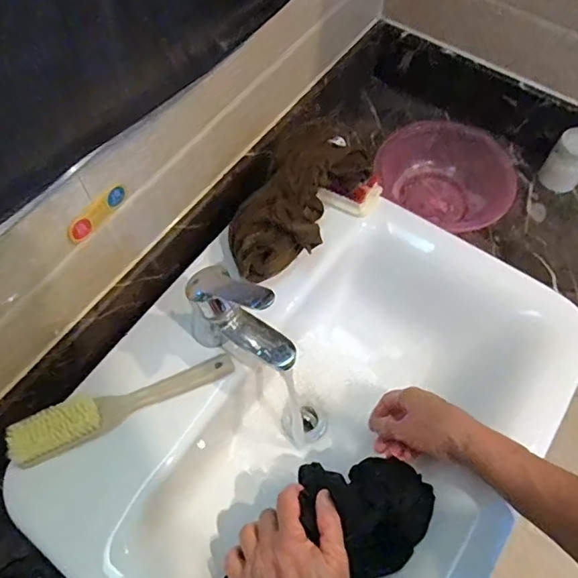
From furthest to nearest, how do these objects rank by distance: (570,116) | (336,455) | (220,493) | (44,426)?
(570,116) > (336,455) > (220,493) > (44,426)

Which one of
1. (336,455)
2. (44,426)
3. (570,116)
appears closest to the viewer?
(44,426)

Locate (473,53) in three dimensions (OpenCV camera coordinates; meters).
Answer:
(0.279, -0.355, 0.768)

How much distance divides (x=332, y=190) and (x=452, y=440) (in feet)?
1.08

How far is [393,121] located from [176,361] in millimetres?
598

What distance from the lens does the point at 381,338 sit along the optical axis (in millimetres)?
674

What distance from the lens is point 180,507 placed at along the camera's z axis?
0.54 metres

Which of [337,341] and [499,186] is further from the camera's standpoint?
[499,186]

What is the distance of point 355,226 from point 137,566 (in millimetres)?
444

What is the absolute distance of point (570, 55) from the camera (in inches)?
26.94

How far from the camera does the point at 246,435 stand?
62.7 centimetres

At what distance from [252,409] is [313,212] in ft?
0.84

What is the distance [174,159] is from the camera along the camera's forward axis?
57.6cm

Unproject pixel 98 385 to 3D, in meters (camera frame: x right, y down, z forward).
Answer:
(-0.198, 0.100, 0.528)

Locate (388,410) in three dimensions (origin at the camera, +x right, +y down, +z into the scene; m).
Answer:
(0.112, 0.136, 0.570)

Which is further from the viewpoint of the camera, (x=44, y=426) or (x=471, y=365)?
(x=471, y=365)

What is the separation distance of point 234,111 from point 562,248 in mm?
514

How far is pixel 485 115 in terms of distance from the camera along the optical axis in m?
0.83

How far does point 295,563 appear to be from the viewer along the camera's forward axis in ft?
1.49

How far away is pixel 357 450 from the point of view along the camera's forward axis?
2.135 feet

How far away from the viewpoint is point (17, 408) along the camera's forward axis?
1.795 ft

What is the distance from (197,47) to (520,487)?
0.46 meters

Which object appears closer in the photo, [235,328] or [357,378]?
[235,328]
